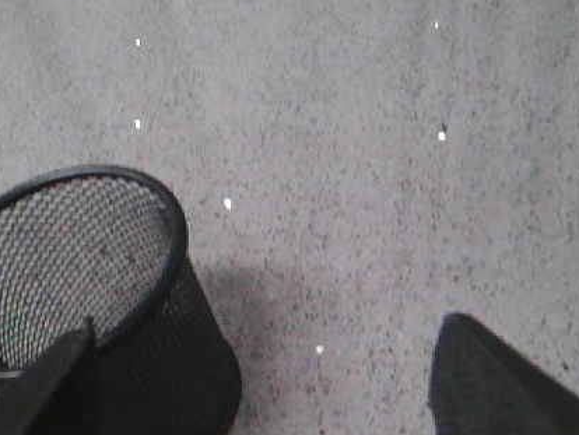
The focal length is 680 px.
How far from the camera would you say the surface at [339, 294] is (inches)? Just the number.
12.4
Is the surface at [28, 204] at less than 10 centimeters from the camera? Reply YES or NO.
NO
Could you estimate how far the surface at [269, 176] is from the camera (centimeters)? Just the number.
37.7
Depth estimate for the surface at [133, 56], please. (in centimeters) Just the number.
49.1
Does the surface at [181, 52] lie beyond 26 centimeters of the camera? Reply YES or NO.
YES
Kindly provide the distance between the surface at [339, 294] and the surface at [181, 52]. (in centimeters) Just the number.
24.8
